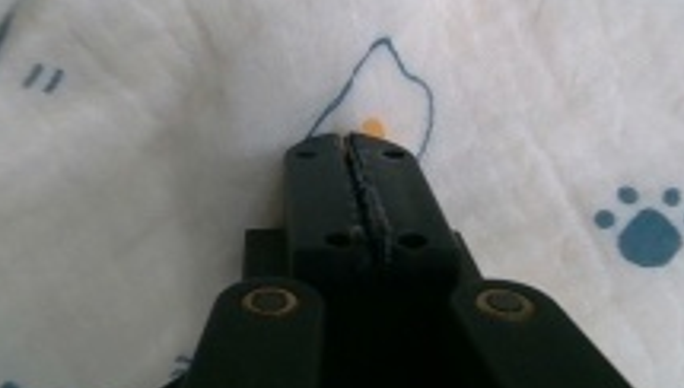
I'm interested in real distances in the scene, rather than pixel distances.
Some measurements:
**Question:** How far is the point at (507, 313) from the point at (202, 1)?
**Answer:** They're about 65 mm apart.

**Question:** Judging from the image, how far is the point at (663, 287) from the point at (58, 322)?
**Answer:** My estimate is 103 mm.

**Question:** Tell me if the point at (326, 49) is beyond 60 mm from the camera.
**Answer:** Yep.

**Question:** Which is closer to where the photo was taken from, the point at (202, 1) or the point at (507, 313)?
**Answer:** The point at (507, 313) is in front.

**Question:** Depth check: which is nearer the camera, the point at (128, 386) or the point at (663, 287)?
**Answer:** Looks like the point at (128, 386).

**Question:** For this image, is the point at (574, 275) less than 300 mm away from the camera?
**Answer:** Yep.

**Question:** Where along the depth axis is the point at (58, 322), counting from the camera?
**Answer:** 111 mm or so.

